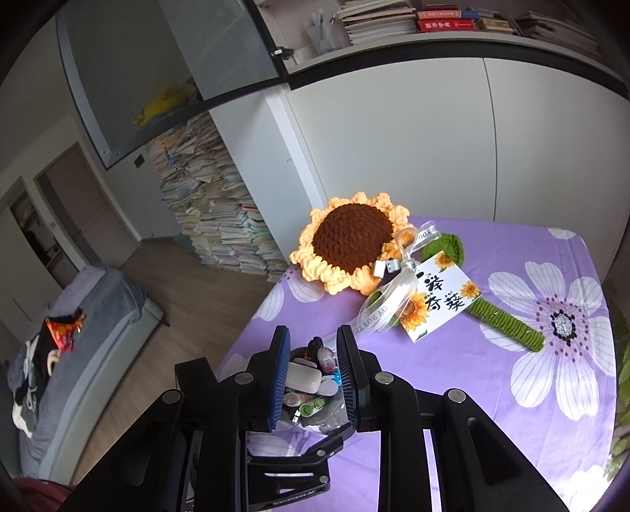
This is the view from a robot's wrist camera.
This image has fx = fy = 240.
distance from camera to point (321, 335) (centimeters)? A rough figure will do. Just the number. 33
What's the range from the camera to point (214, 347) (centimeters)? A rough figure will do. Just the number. 108
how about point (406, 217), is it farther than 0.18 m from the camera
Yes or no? Yes
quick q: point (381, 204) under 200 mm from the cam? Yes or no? No
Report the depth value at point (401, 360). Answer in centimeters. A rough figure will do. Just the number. 26
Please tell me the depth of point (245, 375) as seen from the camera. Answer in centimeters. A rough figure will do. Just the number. 8
